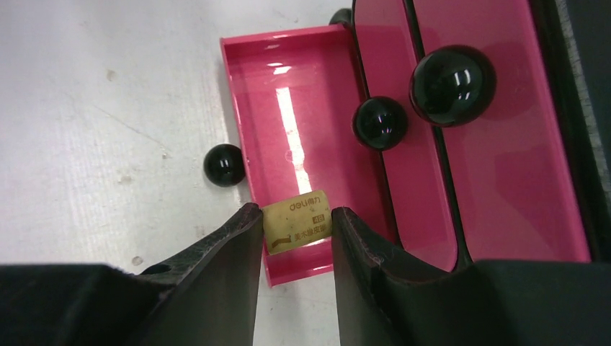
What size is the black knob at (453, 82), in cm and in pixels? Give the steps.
Physical size ≈ 2.9 cm
Opposite edges: (453, 47), (453, 125)
Size in the image = 125 − 47 = 78 px
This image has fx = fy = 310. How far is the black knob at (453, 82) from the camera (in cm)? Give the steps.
Depth = focal length × physical size ÷ size in the image = 310 × 2.9 ÷ 78 = 11.5 cm
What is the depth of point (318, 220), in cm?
13.9
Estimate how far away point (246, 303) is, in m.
0.099
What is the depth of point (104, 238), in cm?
21.7
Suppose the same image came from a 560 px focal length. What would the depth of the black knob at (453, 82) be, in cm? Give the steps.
Depth = focal length × physical size ÷ size in the image = 560 × 2.9 ÷ 78 = 20.8 cm
